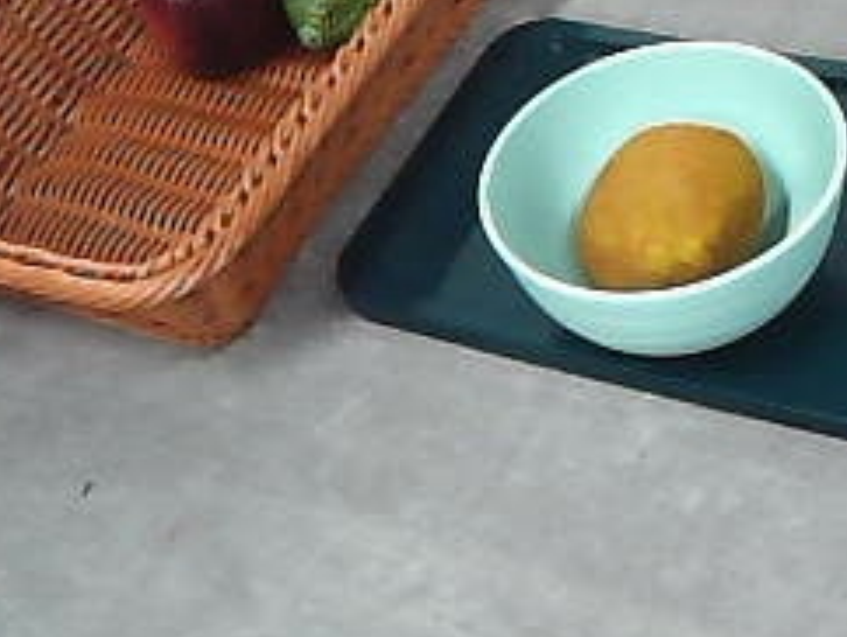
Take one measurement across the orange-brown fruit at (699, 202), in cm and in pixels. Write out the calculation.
Real size ~ 6.4 cm
Edges: (577, 213), (769, 197)
Apparent size = sqrt((769 - 577)**2 + (213 - 197)**2) = 193 px
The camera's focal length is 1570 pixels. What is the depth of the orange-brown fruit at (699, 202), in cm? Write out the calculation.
Depth = focal length * real size / apparent size = 1570 * 6.4 / 193 = 52.1 cm
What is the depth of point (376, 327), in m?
0.574
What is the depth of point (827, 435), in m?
0.503
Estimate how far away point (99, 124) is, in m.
0.664
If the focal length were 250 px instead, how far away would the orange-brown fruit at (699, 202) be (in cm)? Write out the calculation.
Depth = focal length * real size / apparent size = 250 * 6.4 / 193 = 8.3 cm
